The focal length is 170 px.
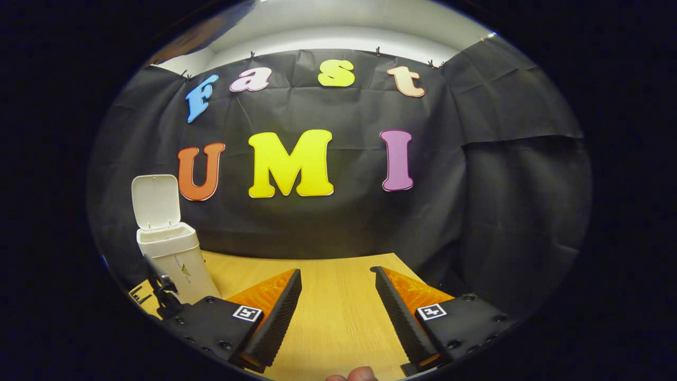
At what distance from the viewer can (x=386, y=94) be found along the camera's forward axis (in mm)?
719

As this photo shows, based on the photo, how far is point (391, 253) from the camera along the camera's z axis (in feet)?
2.666

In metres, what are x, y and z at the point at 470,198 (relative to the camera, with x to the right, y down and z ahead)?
(0.712, 0.018, 0.720)

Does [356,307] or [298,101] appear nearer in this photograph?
[356,307]

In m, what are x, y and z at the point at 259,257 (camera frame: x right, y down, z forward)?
(-0.392, 0.345, 0.721)

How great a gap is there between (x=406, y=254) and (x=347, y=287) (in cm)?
43.3

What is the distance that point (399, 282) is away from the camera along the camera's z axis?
0.112 metres

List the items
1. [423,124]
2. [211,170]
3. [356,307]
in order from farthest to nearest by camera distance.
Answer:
[423,124] → [211,170] → [356,307]

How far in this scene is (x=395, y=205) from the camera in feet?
2.504

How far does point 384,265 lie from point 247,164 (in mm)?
788

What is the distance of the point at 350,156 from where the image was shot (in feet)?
2.334

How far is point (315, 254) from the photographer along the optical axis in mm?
755

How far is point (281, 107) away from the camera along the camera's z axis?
658 millimetres

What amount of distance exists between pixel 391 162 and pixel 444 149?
0.348m

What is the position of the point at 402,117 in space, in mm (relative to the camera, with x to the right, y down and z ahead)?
(313, -442, 726)

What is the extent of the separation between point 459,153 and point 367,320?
3.209 ft

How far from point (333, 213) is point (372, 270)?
0.330 metres

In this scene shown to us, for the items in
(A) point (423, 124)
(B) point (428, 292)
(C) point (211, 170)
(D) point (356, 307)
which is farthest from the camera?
(A) point (423, 124)

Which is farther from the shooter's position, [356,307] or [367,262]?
[367,262]

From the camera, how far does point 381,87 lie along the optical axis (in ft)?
2.352

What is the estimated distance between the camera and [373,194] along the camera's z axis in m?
0.735

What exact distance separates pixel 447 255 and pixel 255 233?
3.470 feet
